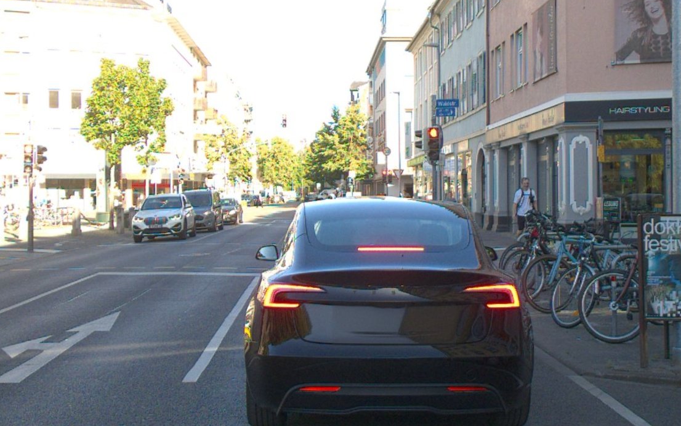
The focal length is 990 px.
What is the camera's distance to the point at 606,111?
26.9 metres

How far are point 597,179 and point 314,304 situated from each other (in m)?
22.7

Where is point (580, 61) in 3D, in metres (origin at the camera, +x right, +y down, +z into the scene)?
(6.60, -3.96, 27.16)

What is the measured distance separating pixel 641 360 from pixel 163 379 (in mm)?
4135

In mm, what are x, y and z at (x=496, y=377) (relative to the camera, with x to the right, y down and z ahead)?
(899, 899, 5725)

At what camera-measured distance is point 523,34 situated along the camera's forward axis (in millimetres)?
32834

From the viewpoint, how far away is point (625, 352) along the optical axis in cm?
937

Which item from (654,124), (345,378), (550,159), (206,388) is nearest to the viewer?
(345,378)

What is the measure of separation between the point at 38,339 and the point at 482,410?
628cm

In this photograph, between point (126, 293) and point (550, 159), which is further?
point (550, 159)

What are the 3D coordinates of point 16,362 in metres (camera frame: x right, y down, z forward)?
(-3.00, 1.31, 9.29)

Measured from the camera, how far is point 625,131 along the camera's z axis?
27.0m

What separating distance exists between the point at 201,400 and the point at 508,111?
29.5 metres

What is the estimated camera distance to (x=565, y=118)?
89.5 feet

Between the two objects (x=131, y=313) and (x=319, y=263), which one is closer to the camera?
(x=319, y=263)

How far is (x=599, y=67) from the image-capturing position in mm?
26996

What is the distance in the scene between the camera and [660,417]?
22.2 ft

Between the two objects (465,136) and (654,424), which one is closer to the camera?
(654,424)

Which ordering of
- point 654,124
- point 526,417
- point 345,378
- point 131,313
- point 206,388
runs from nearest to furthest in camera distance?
point 345,378
point 526,417
point 206,388
point 131,313
point 654,124

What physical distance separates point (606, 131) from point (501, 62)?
10.1m

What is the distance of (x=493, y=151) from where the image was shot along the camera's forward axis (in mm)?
39032

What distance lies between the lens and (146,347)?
9.94 m

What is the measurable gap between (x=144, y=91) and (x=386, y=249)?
4013 centimetres
